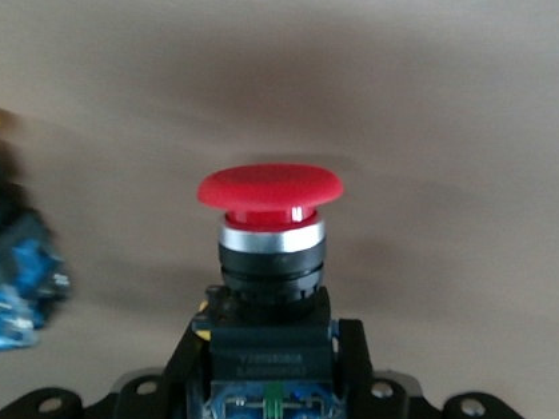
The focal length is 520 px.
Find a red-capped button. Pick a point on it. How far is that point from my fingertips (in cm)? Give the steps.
Where the fingertips would meet: pixel (280, 350), depth: about 16.4 cm
Red-capped button: pixel (274, 196), depth: about 13.0 cm
Forward = object depth - fingertip depth = 13.0 - 16.4 = -3.4 cm
Right of the fingertips: about 0.1 cm
Down from the fingertips: about -5.1 cm
Total distance = sqrt(forward^2 + right^2 + down^2) = sqrt((-3.4)^2 + 0.1^2 + (-5.1)^2) = 6.1 cm
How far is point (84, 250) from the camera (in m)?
0.192
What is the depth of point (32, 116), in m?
0.176
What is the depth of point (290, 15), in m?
0.165
